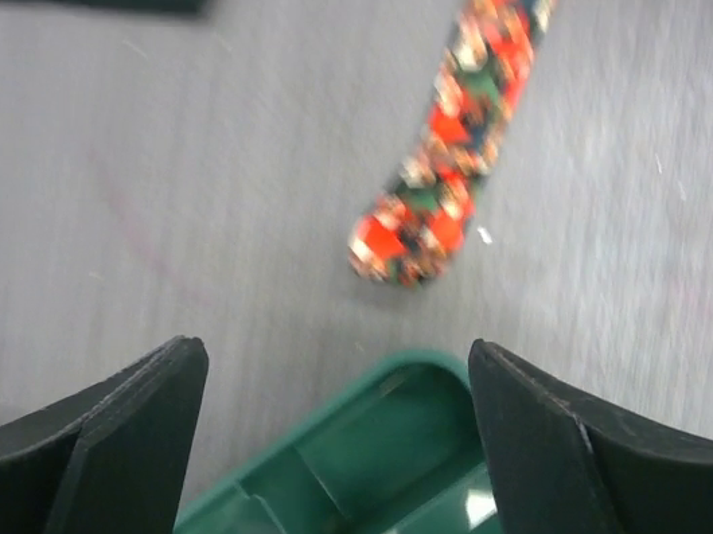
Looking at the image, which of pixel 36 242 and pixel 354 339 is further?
pixel 36 242

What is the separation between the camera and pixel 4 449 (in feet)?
0.232

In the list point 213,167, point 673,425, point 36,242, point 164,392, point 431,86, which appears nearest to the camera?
point 164,392

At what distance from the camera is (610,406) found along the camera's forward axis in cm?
9.5

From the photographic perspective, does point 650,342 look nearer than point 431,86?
Yes

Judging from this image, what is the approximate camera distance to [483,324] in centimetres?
29.5

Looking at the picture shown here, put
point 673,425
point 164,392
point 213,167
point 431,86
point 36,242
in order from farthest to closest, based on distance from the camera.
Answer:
point 36,242
point 213,167
point 431,86
point 673,425
point 164,392

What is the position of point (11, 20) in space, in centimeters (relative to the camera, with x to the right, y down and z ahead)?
(-24.7, -17.6, 37.7)

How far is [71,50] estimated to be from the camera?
365mm

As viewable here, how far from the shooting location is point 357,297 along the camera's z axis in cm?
31.1

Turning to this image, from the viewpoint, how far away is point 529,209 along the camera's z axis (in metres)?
0.294

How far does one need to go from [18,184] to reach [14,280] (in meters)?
0.067

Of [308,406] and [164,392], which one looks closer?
[164,392]

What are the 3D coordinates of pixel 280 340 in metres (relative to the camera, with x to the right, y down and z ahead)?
(-0.046, 0.045, 0.319)

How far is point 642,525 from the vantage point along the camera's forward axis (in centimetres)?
6.3

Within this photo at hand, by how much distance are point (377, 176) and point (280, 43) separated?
0.106 metres

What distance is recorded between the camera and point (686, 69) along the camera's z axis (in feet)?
0.926

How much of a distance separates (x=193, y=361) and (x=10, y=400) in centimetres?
30.6

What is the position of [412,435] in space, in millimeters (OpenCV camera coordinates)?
(31, 94, 291)

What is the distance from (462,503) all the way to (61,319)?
283 millimetres

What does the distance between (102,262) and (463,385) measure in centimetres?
24.6

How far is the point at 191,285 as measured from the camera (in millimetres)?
334

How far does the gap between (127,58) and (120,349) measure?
19.4 cm
